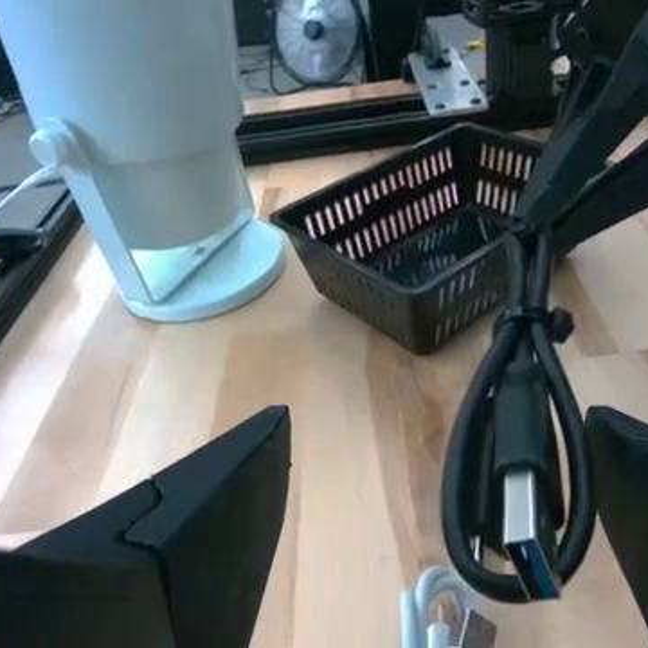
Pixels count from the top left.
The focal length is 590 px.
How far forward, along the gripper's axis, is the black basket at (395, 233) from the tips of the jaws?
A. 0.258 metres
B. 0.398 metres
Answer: A
